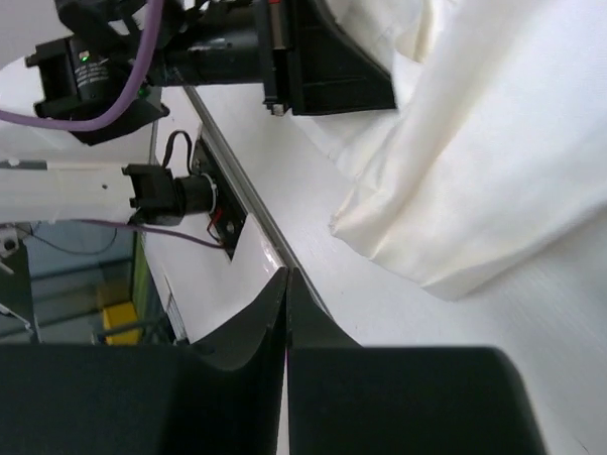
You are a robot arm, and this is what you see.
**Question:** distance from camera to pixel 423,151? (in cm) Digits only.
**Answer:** 26.2

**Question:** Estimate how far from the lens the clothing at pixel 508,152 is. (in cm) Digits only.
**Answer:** 22.6

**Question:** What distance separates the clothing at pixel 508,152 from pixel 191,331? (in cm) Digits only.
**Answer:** 85.0

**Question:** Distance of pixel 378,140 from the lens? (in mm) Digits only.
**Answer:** 326

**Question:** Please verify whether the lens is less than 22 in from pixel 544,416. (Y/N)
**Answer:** Y

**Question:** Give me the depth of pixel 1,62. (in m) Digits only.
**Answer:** 0.649

